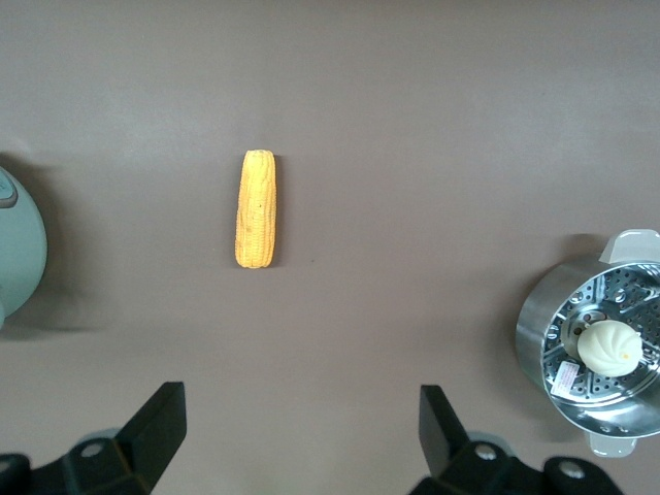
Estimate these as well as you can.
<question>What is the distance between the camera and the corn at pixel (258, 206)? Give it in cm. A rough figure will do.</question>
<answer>About 51cm from the camera.</answer>
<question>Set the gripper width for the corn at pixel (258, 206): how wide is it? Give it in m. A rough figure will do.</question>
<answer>roughly 0.05m</answer>
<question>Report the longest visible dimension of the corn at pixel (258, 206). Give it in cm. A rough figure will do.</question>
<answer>It measures roughly 15cm.</answer>
